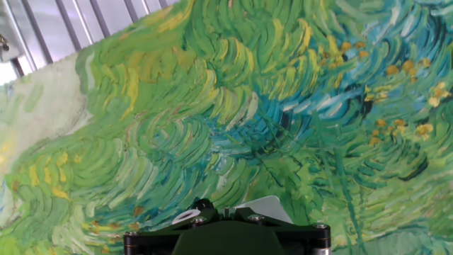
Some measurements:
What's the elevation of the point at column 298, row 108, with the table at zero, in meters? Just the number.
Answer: 0.000
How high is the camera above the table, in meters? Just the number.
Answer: 0.392
